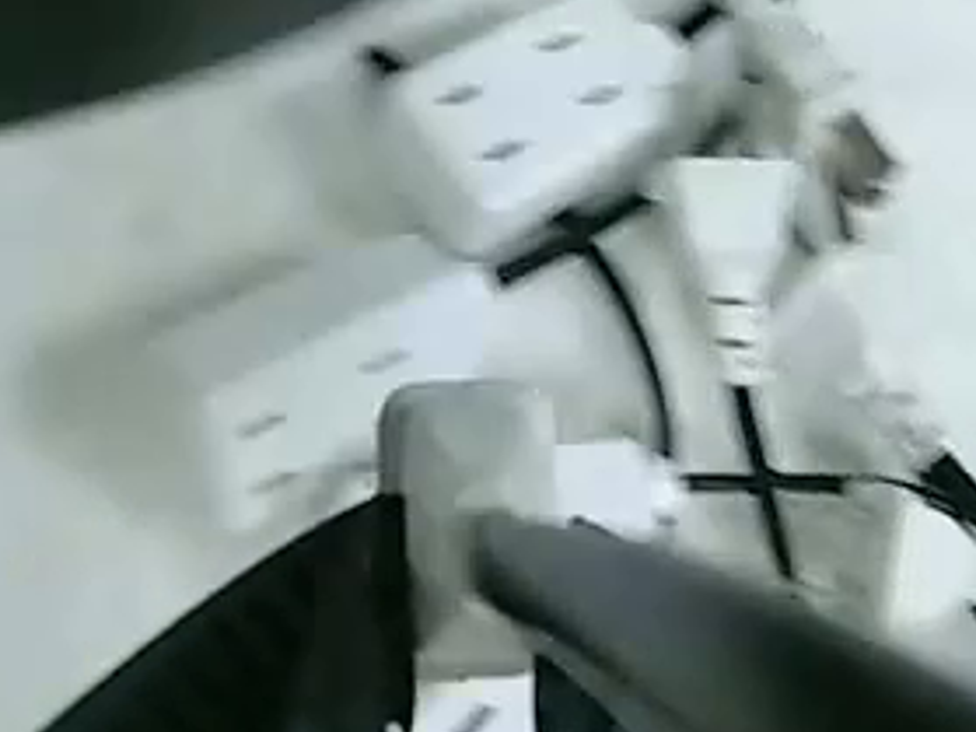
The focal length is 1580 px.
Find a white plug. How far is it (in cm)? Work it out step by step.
Pixel: (543, 113)
Edges: (495, 29), (580, 198)
Size in the image = √((580 - 495)² + (198 - 29)²) = 189 px
Real size ≈ 3.2 cm
Depth = focal length · real size / size in the image = 1580 · 3.2 / 189 = 26.8 cm
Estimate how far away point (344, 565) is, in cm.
12.4
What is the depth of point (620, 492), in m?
0.244
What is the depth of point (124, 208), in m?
0.268
